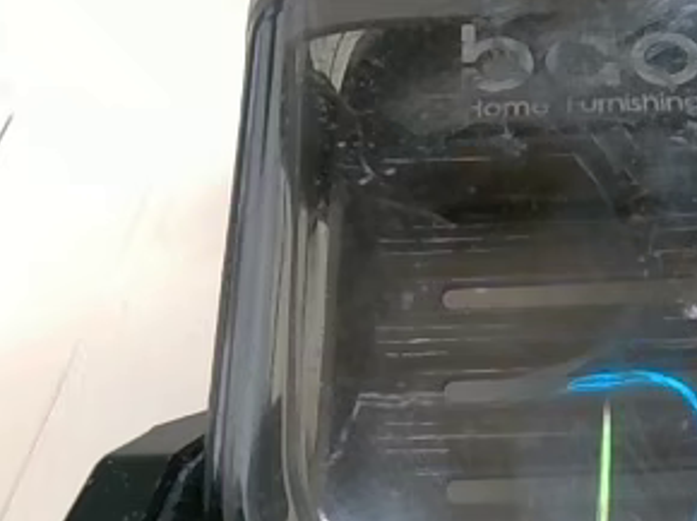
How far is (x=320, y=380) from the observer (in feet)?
0.262

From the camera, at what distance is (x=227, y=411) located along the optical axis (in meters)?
0.082

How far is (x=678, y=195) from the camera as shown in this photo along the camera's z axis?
0.082 meters

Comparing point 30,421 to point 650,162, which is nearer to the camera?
point 650,162

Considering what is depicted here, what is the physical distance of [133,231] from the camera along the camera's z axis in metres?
0.310

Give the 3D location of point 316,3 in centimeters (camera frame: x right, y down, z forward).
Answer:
(-0.3, -2.5, 9.8)

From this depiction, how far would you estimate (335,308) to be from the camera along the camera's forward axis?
8.4cm

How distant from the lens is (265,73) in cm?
10.0

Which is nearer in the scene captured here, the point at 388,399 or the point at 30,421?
the point at 388,399

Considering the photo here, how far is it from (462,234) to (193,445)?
0.030m

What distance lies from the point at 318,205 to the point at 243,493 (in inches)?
1.09

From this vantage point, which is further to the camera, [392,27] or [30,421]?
[30,421]

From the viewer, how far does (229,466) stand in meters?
0.077

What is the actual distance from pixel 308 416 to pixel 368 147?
26 millimetres

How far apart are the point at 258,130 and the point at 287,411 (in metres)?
0.032

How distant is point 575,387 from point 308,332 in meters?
0.023

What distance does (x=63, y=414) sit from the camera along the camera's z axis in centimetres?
26.4

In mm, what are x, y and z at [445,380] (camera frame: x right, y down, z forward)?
(8, 10, 80)

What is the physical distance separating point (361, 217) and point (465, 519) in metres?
0.030

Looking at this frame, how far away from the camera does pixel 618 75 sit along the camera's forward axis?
8.6 centimetres

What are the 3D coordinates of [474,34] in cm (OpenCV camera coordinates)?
(1.2, -2.1, 9.1)
